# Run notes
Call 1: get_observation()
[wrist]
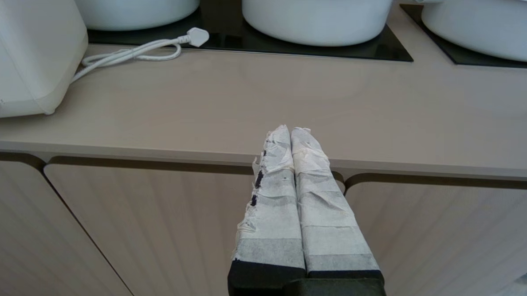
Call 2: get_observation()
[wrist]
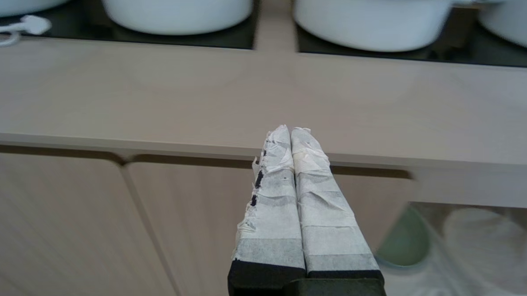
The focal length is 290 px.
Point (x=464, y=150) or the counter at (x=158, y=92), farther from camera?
the counter at (x=158, y=92)
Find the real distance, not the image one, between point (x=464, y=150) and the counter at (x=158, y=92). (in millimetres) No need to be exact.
435 millimetres
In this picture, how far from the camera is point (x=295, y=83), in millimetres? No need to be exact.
476 millimetres
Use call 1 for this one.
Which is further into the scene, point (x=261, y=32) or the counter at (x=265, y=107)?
point (x=261, y=32)
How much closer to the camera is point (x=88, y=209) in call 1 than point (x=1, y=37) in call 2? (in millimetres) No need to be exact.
88 millimetres
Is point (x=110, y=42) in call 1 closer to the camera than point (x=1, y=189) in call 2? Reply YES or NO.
NO
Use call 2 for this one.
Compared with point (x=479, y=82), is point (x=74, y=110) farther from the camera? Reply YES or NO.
NO
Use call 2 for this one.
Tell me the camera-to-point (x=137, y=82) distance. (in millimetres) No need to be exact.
459 millimetres
